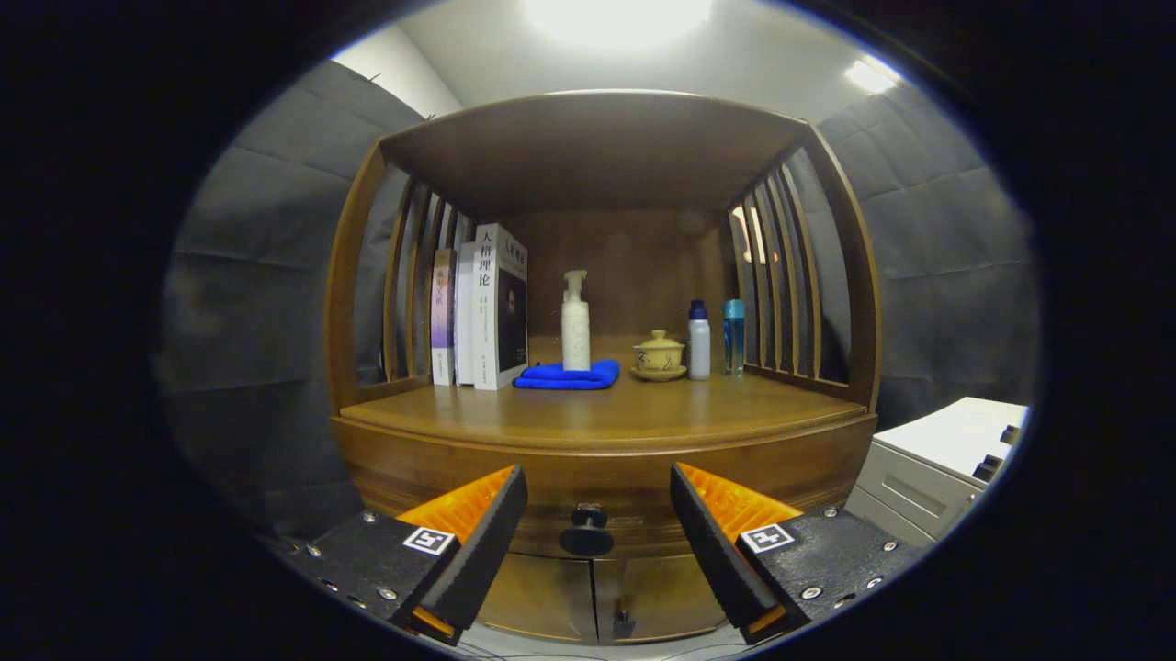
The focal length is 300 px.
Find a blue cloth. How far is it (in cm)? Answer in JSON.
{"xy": [567, 375], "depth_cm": 40.6}
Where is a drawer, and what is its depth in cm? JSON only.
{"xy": [597, 478], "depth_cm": 19.6}
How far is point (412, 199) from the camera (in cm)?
32.6
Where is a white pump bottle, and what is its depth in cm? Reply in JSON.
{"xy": [575, 324], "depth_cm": 45.1}
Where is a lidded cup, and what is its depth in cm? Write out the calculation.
Pixel: (659, 353)
Edge pixels: (636, 355), (683, 355)
Size in pixels = 683 - 636 = 47 px
Actual size ~ 7.2 cm
Depth = focal length * actual size / size in pixels = 300 * 7.2 / 47 = 46.0 cm
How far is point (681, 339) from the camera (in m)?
0.556
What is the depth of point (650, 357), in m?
0.441
